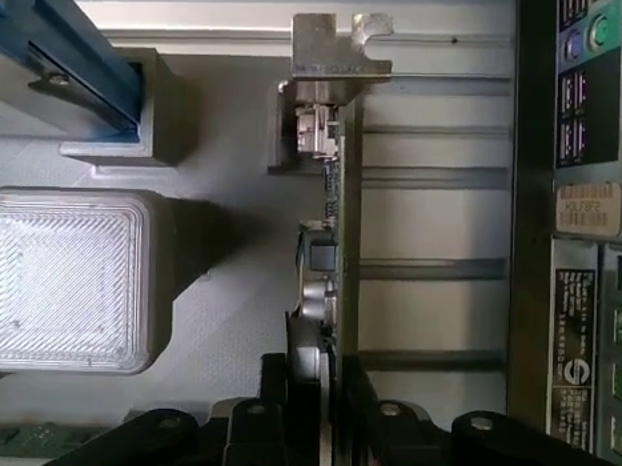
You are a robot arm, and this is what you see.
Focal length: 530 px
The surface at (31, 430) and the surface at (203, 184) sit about 12.2 centimetres from each other.
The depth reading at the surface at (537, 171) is 21.2 centimetres.
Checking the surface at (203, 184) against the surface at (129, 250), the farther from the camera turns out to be the surface at (203, 184).
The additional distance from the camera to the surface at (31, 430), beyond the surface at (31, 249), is 13.2 centimetres.
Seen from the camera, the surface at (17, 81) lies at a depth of 12.1 centimetres.
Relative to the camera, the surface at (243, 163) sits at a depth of 21.6 centimetres.
